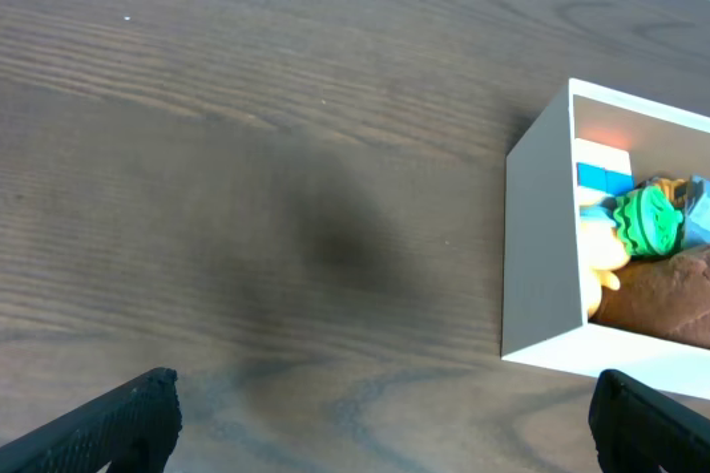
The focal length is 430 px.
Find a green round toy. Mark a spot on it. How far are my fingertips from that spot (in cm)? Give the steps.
Where the fingertips would meet: pixel (374, 393), depth ≈ 9.5 cm
Green round toy: pixel (649, 219), depth ≈ 30.5 cm
Forward = object depth − fingertip depth = 30.5 − 9.5 = 21.0 cm
Right of the fingertips ≈ 19.3 cm
Down from the fingertips ≈ -4.8 cm
Total distance = √(forward² + right² + down²) = √(21.0² + 19.3² + (-4.8)²) = 28.9 cm
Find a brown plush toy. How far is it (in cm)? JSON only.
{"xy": [682, 300], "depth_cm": 26.5}
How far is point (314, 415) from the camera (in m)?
0.278
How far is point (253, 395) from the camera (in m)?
0.276
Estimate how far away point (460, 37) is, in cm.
45.6
